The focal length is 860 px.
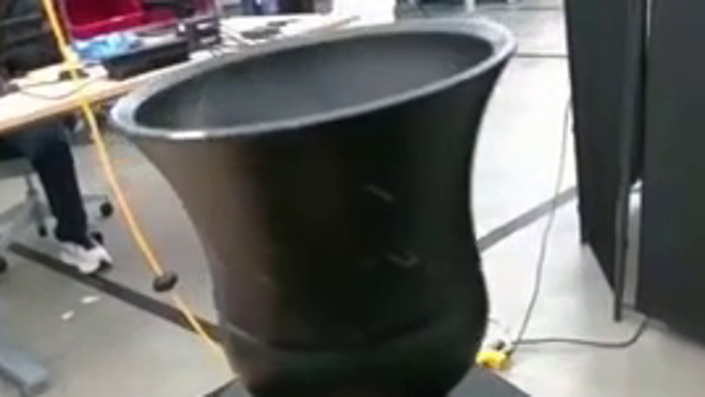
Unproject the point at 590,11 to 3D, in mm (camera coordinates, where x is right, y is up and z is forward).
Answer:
(627, 498, 2351)

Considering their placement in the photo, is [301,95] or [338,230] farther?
[301,95]

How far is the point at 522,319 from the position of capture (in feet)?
7.769

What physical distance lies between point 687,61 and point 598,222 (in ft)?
2.210

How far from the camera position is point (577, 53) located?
8.117 ft

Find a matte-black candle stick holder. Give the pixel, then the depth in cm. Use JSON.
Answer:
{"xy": [319, 216], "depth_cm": 6.7}

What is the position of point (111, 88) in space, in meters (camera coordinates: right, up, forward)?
(-0.675, 0.309, 2.328)

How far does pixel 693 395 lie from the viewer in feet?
6.394

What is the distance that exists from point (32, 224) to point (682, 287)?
252.3 cm

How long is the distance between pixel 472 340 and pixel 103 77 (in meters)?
2.541

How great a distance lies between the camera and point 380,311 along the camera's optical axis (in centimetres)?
7.1

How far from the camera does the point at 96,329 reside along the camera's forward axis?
2587 mm

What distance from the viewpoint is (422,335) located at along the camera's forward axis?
7.3cm

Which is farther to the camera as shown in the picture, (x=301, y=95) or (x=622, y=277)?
(x=622, y=277)

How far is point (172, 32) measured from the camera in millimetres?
2758

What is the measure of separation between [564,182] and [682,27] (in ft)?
4.392

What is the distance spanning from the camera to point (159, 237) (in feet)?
10.550
